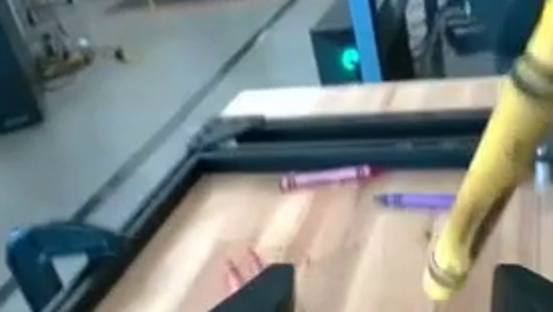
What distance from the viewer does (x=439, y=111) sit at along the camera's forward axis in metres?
0.591

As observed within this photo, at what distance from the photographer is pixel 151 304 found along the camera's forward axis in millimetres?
473

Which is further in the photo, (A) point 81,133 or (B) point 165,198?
(A) point 81,133

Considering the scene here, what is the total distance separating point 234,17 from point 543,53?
4352mm

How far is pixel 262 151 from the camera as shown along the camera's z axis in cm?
61.0

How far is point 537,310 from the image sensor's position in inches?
3.24

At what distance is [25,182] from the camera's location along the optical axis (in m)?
2.857

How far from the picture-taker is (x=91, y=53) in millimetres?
4220

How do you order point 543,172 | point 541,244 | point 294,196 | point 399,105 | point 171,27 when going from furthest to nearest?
1. point 171,27
2. point 399,105
3. point 294,196
4. point 543,172
5. point 541,244

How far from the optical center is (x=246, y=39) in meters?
3.899

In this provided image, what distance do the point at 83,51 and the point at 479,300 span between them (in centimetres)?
412.1

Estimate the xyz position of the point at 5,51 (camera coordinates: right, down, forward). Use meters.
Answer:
(-1.294, -0.499, 3.302)

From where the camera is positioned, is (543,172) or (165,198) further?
(165,198)

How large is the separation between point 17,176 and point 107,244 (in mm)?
2605

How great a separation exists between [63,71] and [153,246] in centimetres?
377.0

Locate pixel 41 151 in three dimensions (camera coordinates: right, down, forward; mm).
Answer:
(-1067, -14, 3113)

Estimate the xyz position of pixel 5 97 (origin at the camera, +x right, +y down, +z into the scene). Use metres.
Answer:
(-1.334, -0.284, 3.394)

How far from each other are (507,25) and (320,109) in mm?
599

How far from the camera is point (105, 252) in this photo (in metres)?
0.508

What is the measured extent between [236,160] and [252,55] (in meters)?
3.067

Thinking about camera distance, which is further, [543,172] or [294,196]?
[294,196]

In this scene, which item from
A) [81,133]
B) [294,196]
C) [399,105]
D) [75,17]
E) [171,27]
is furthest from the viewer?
[75,17]

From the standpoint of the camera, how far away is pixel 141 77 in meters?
3.697
